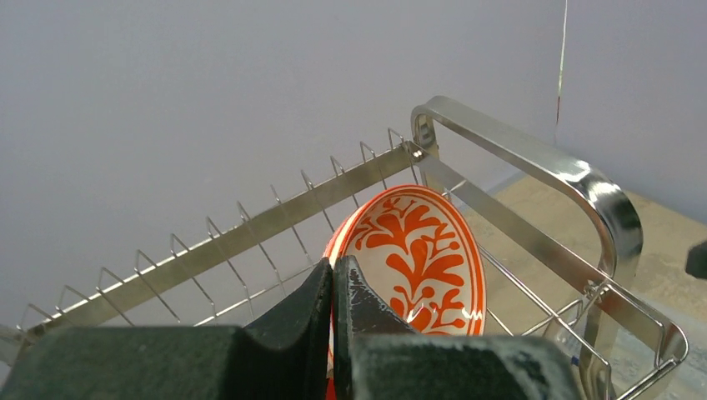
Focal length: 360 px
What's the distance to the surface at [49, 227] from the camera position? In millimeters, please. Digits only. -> 466
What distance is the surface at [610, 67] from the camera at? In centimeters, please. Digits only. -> 64
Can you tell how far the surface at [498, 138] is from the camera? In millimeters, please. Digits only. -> 226
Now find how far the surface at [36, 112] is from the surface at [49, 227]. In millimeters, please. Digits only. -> 152
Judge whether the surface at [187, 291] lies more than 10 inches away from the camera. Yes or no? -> yes
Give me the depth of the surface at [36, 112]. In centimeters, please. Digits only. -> 41
